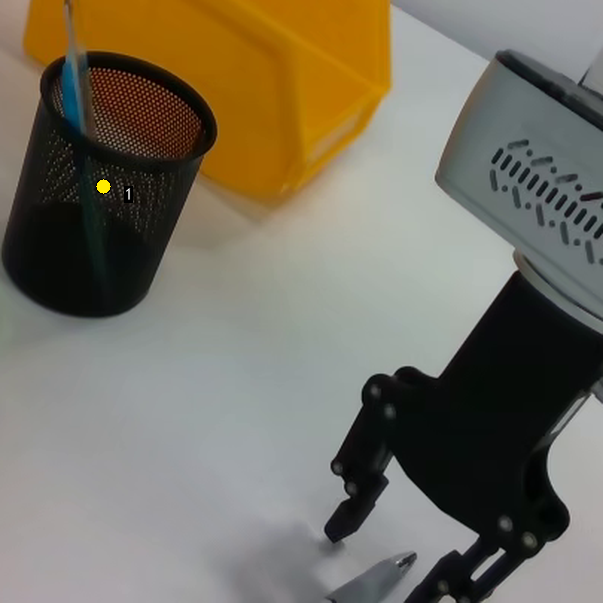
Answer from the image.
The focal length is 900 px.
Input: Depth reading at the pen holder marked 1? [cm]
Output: 39.9 cm
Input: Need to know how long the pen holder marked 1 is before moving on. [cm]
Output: 12.9 cm
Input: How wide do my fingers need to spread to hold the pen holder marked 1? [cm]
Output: 7.5 cm
